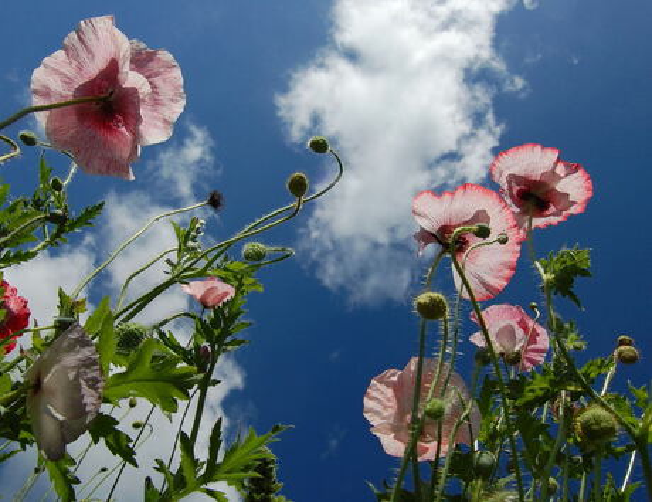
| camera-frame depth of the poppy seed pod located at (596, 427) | 43.5 cm |
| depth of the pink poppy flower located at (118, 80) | 45.3 cm |
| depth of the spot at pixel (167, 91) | 47.4 cm |
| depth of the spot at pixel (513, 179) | 58.6 cm |
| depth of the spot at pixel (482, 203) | 53.2 cm |
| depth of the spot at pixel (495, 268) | 54.1 cm |
